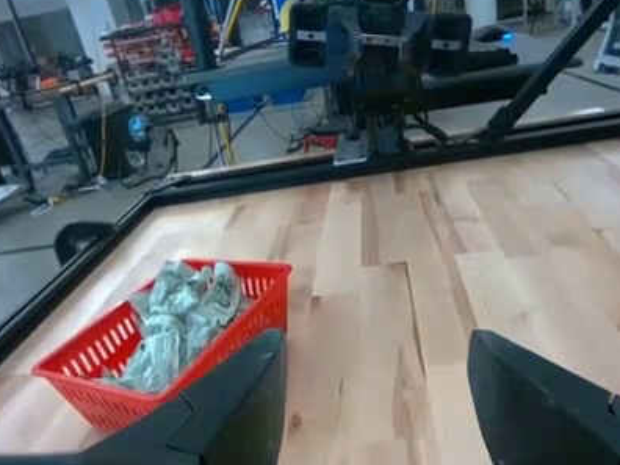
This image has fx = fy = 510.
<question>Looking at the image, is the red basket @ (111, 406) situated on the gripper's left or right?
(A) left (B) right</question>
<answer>A</answer>
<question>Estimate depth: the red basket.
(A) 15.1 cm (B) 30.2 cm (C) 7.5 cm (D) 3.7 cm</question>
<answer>B</answer>
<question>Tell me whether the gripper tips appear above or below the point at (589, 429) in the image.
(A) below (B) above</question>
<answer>B</answer>
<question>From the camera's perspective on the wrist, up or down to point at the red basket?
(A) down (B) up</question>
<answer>A</answer>
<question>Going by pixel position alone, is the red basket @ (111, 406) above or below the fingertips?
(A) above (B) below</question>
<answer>B</answer>
